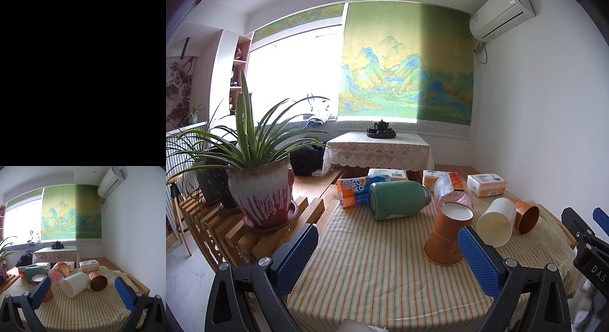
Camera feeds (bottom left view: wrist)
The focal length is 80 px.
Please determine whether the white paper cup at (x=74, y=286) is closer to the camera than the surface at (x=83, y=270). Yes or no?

Yes

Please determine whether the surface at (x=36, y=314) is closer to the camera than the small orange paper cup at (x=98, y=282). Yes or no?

Yes

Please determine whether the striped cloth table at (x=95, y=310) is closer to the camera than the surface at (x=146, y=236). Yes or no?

Yes

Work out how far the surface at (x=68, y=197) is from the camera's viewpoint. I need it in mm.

1625 millimeters

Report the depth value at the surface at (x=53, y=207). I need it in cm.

163.6 centimeters

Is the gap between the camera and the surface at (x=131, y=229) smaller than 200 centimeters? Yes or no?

Yes

